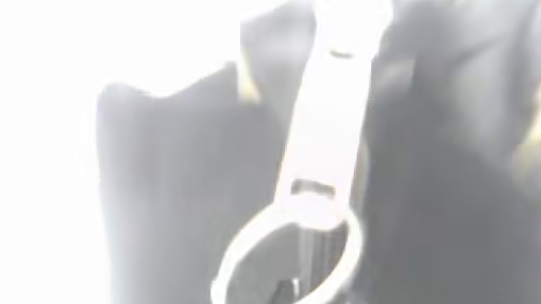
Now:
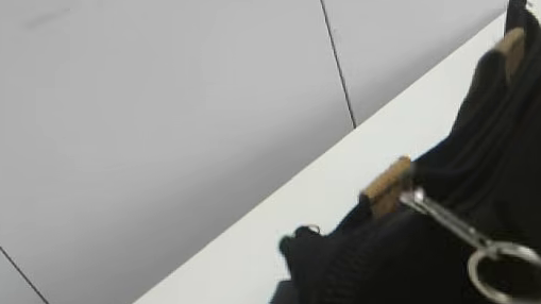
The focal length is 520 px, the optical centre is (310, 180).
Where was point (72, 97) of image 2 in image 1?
out of view
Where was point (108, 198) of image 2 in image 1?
out of view
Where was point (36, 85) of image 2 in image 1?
out of view
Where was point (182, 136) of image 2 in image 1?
out of view
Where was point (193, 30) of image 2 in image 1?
out of view
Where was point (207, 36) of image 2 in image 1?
out of view
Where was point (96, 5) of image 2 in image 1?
out of view
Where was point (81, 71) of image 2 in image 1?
out of view
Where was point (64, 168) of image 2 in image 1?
out of view
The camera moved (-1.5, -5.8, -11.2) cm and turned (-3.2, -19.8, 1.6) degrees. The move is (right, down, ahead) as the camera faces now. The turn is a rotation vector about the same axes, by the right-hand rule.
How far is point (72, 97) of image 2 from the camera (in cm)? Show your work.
In image 1: out of view, so can't triangulate
Depth by eye ≈ 46.8 cm
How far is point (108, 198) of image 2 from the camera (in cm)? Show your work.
In image 1: out of view, so can't triangulate
Depth by eye ≈ 51.2 cm
